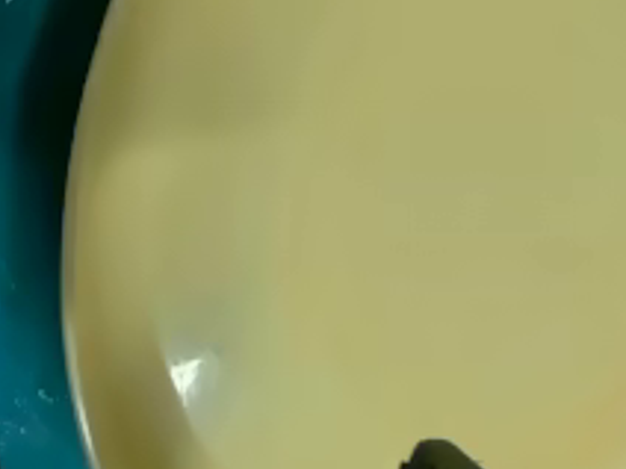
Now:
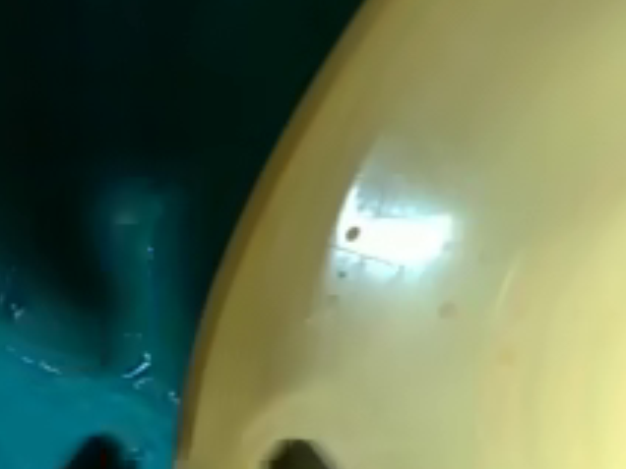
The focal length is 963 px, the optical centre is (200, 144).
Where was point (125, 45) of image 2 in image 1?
out of view
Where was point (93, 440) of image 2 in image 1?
on the gripper
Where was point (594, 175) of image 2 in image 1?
[299, 78]
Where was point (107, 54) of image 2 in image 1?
out of view
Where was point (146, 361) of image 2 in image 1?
out of view
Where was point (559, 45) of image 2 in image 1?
out of view
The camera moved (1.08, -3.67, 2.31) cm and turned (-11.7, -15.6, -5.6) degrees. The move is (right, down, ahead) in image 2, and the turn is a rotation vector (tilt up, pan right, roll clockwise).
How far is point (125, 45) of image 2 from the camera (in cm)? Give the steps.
In image 1: out of view, so can't triangulate
Estimated depth ≈ 9.3 cm
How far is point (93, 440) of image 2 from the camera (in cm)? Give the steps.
In image 1: it moves with the camera, so can't triangulate
Estimated depth ≈ 10.6 cm
